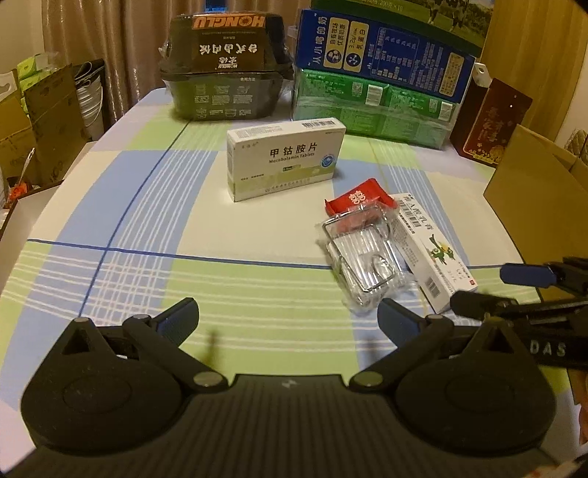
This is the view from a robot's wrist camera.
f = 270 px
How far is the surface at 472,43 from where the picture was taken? The depth is 10.6 inches.
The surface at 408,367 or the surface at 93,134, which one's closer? The surface at 408,367, I think.
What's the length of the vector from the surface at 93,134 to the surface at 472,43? Around 58.6 inches, point to point.
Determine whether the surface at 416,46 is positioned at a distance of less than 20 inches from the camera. yes
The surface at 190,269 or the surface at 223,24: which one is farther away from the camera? The more distant is the surface at 223,24.
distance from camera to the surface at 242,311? Approximately 7.7 inches.
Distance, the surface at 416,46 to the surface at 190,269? The distance is about 16.1 inches.
